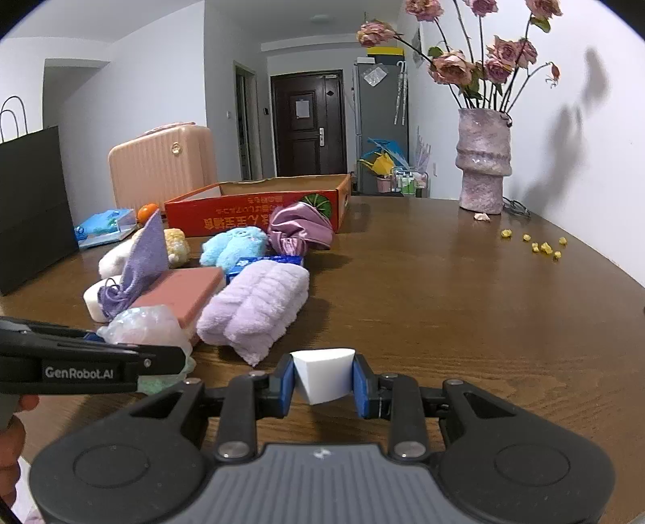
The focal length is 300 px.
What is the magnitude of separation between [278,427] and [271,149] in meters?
5.032

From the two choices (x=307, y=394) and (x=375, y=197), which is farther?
(x=375, y=197)

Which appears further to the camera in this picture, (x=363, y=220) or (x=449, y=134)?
(x=449, y=134)

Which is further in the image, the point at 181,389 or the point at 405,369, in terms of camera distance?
the point at 405,369

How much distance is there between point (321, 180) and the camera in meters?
0.649

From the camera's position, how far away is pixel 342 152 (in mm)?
4580

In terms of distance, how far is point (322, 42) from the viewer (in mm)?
3419

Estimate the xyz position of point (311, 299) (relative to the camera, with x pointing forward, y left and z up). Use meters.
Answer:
(0.294, 0.012, -0.008)

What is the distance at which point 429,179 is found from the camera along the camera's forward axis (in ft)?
6.589

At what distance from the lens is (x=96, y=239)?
544 millimetres

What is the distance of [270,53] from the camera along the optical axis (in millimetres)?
3704

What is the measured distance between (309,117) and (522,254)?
15.960ft

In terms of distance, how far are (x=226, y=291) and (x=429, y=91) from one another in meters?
2.248

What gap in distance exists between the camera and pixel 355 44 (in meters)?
3.504

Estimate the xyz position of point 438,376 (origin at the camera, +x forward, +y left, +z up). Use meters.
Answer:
(0.192, -0.080, -0.059)

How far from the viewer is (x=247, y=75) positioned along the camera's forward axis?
333.4cm

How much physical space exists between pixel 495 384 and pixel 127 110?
151.70 inches
